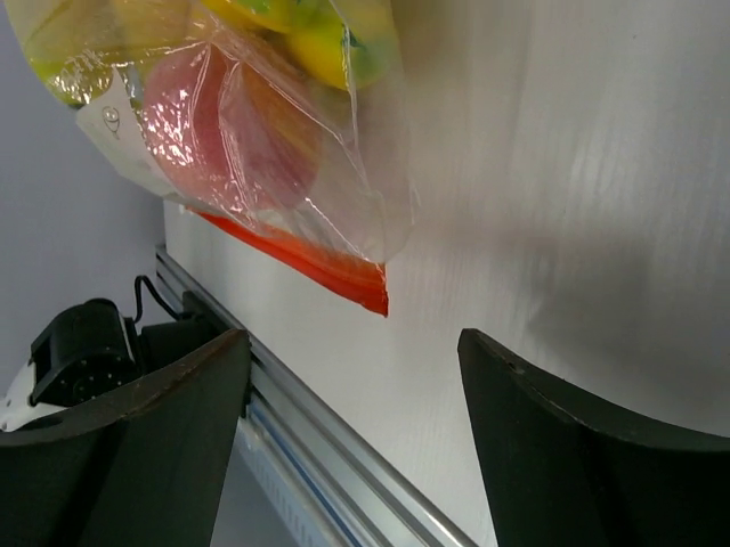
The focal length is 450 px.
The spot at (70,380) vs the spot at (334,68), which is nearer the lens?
The spot at (334,68).

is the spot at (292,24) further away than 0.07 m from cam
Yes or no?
Yes.

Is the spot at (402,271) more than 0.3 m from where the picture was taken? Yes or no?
No.

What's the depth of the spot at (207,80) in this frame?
Approximately 0.162 m.

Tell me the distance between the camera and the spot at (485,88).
Approximately 0.154 m.

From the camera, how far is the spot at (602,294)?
Approximately 0.128 m.

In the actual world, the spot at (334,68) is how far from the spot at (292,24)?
Approximately 0.018 m.

